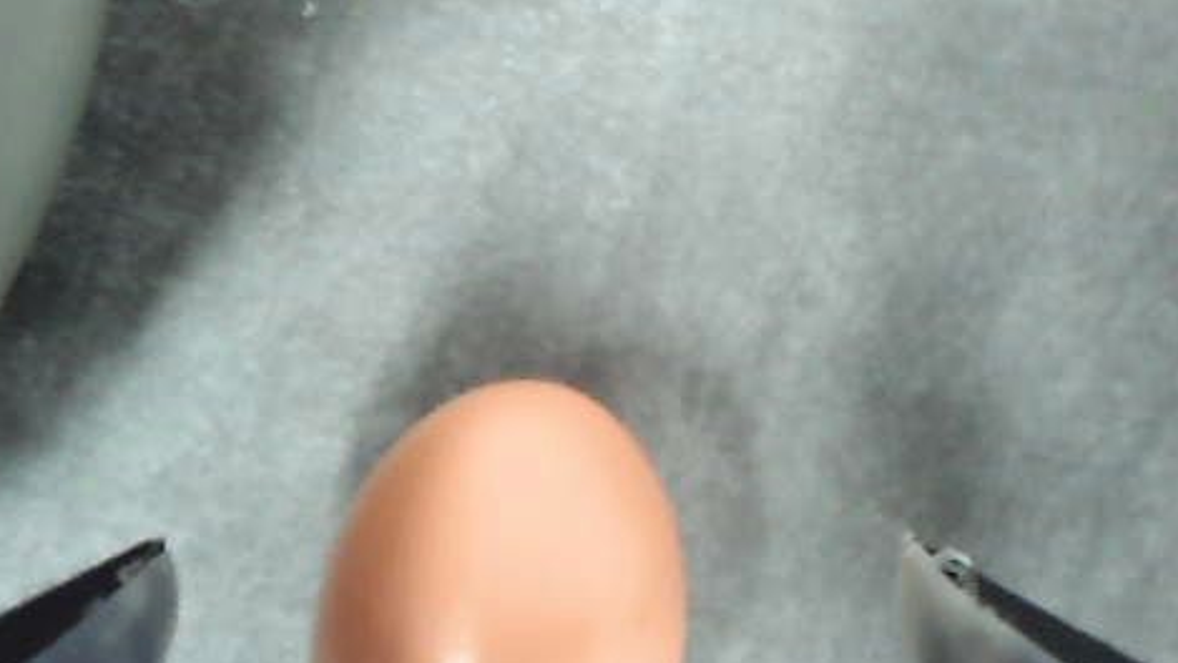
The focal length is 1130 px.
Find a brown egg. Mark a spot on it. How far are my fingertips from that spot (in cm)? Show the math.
Where the fingertips would meet: pixel (559, 571), depth: about 13.4 cm
Brown egg: pixel (503, 596), depth: about 12.1 cm
Ahead = object depth - fingertip depth = 12.1 - 13.4 = -1.3 cm
Right of the fingertips: about -0.6 cm
Down from the fingertips: about 0.0 cm
Total distance = sqrt(ahead^2 + right^2 + down^2) = sqrt((-1.3)^2 + (-0.6)^2 + 0.0^2) = 1.4 cm
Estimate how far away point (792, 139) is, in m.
0.160
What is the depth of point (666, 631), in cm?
12.9
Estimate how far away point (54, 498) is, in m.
0.166
